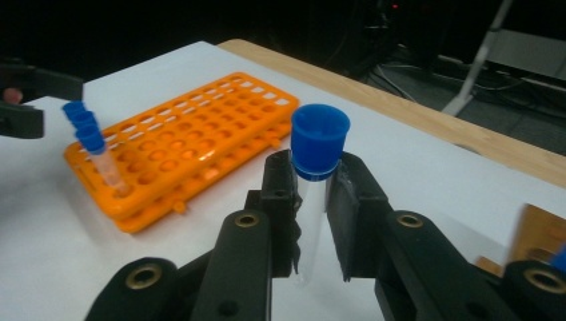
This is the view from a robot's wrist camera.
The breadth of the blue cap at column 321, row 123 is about 0.5 inches.
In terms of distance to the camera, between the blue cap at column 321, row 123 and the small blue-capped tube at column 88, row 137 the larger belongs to the small blue-capped tube.
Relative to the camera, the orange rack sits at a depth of 12.1 inches.
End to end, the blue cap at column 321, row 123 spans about 0.8 inches.
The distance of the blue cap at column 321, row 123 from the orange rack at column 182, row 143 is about 10.2 inches.
